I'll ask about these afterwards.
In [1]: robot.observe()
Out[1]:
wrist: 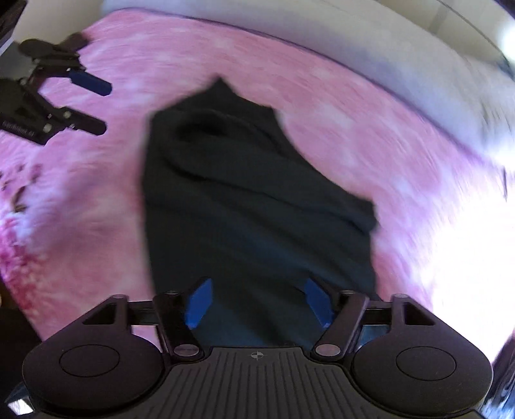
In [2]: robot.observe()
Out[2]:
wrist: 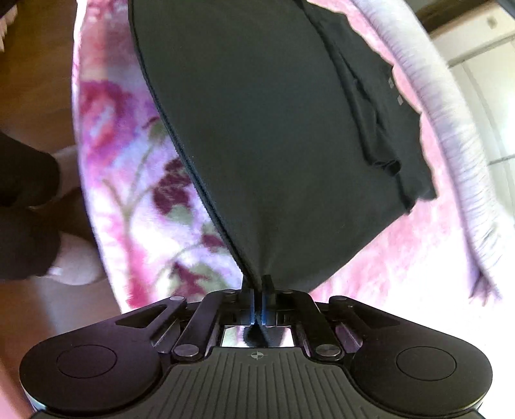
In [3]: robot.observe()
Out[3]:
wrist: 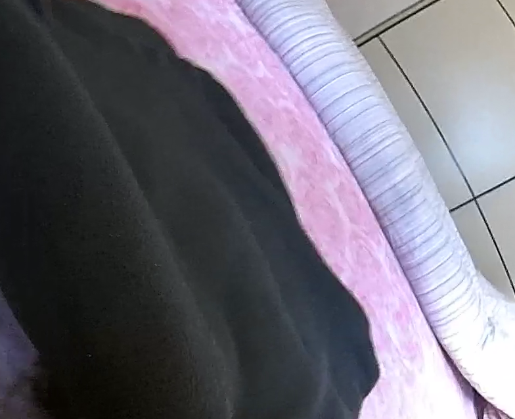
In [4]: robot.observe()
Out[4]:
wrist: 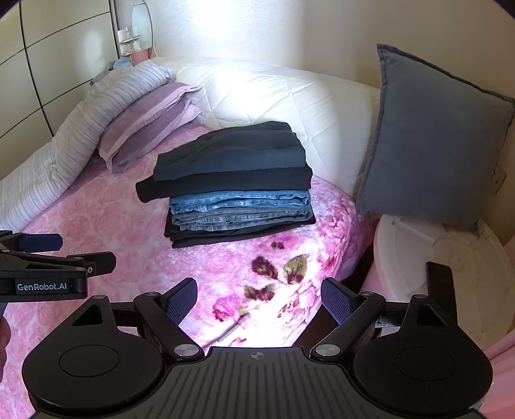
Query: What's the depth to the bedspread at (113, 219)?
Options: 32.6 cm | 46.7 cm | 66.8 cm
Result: 66.8 cm
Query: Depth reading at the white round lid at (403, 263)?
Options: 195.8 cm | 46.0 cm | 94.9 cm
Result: 46.0 cm
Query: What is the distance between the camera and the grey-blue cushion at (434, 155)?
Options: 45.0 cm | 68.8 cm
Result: 45.0 cm
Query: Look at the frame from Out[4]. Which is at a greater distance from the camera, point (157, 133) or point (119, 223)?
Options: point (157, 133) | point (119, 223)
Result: point (157, 133)
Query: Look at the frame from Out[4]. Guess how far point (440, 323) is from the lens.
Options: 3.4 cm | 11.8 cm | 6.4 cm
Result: 6.4 cm
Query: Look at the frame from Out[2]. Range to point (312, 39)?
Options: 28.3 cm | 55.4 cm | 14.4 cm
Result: 28.3 cm
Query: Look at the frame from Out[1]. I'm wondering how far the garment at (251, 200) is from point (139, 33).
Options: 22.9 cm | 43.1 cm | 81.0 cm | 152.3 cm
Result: 81.0 cm
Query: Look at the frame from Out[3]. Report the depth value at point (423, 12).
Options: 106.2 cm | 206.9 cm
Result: 206.9 cm
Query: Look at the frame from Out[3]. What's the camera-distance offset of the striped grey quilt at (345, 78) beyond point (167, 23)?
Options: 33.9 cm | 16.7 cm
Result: 33.9 cm
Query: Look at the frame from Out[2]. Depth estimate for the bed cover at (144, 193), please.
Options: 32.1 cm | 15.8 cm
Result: 15.8 cm
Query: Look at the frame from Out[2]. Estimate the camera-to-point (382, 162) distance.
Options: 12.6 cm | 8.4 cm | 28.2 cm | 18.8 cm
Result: 28.2 cm
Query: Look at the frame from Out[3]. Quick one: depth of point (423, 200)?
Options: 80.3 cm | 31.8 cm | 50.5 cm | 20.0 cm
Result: 80.3 cm
